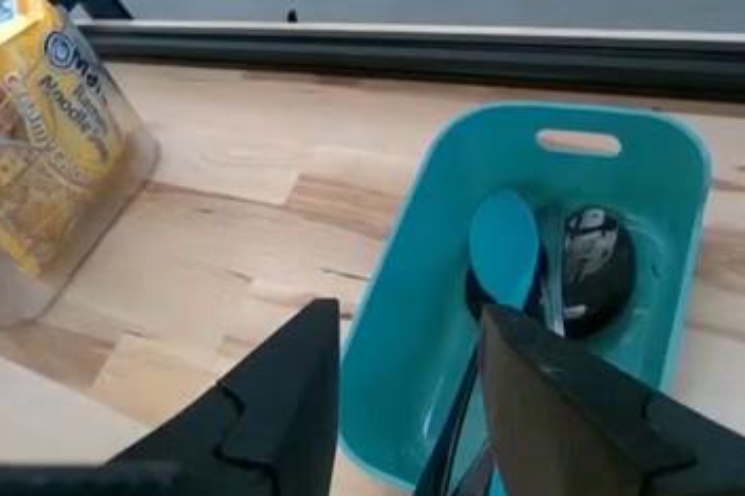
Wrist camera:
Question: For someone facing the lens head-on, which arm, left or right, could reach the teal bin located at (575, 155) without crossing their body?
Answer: left

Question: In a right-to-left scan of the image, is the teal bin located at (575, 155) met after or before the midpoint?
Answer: before

